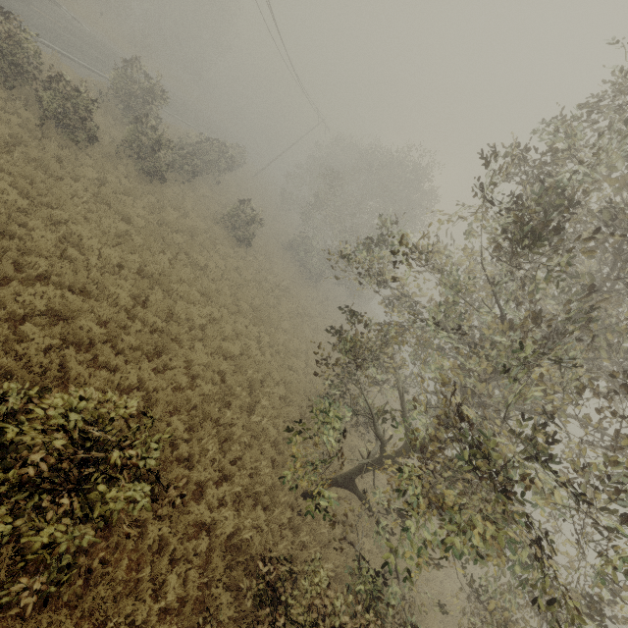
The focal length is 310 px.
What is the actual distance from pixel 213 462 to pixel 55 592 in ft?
13.4

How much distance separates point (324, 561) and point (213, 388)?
604 centimetres

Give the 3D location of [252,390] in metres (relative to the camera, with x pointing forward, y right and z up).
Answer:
(11.95, -2.33, -2.89)

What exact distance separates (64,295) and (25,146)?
690cm

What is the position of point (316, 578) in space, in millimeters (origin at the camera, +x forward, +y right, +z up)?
(6430, 50, -5415)

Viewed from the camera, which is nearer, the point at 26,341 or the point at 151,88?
the point at 26,341

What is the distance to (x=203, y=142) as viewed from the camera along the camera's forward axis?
2277 centimetres

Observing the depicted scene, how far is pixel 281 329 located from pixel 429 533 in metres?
13.7

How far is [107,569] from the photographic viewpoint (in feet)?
18.1

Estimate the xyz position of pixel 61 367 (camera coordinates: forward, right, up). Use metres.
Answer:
(7.25, -5.83, -1.23)

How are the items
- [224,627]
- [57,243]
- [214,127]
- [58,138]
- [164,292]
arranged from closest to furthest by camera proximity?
1. [224,627]
2. [57,243]
3. [164,292]
4. [58,138]
5. [214,127]

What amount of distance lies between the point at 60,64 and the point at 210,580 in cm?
2501

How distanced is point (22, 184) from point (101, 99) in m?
12.6

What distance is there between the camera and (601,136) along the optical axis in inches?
189

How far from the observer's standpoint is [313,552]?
28.8 feet

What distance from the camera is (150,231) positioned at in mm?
13328

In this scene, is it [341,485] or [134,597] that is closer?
[134,597]

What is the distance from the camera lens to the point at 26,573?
4.86 meters

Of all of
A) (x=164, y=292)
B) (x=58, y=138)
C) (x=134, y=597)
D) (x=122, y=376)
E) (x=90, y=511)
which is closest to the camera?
(x=90, y=511)

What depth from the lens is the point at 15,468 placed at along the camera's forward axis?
355cm

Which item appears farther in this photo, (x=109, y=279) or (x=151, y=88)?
(x=151, y=88)

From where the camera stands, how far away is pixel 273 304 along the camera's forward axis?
1920 centimetres
